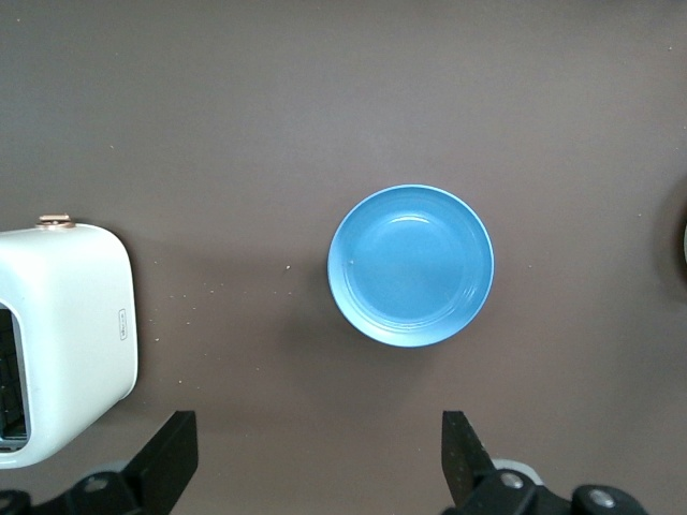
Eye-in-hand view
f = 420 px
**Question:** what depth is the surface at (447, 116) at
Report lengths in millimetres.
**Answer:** 493 millimetres

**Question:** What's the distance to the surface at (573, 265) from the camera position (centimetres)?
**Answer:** 52.1 centimetres

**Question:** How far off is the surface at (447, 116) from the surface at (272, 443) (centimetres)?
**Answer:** 48.1 centimetres

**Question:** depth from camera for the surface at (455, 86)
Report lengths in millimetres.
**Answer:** 487 millimetres

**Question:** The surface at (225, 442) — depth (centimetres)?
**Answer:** 56.6 centimetres

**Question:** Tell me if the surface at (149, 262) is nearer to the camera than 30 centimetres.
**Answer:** No

